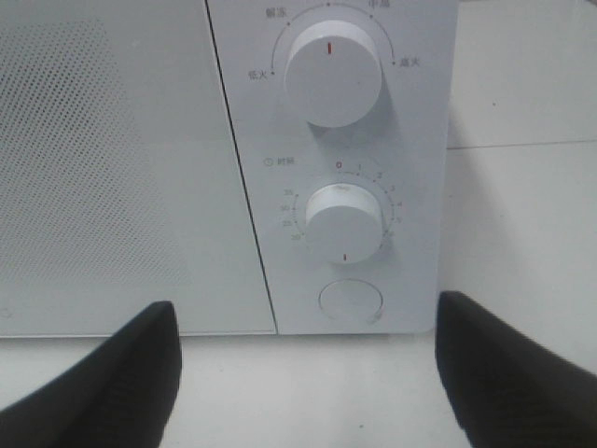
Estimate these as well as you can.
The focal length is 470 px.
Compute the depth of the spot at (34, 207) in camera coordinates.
241 mm
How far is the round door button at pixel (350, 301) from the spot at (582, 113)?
396 mm
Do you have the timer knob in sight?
yes
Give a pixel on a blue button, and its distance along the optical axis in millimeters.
no blue button in view
